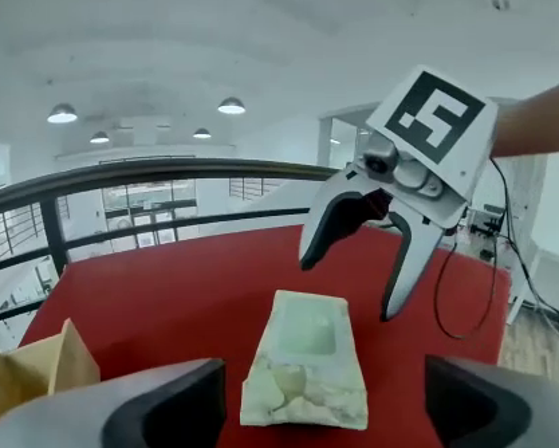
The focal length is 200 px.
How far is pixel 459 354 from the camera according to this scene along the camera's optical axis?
0.590 feet

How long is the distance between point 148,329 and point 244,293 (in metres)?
0.18

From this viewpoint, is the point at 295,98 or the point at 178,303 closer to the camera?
the point at 178,303

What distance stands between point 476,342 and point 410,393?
0.17 m

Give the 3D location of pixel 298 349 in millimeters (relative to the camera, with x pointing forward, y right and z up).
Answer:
(170, 14, -119)

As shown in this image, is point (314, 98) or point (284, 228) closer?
point (284, 228)

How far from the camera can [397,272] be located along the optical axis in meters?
0.14

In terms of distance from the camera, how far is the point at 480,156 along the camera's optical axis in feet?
0.30

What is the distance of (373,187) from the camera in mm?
164

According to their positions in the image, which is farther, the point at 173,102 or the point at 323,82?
the point at 173,102

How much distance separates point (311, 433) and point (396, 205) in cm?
22.5

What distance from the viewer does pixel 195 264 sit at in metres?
0.53

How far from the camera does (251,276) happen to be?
46.4 cm

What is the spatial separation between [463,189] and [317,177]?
3.361 ft

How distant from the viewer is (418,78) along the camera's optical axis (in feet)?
0.37

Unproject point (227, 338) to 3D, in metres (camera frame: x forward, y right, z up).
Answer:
(0.269, -0.082, -0.163)

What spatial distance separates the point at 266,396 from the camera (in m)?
0.13

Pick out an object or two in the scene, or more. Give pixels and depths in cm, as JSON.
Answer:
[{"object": "packet", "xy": [304, 364], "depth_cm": 15.4}]
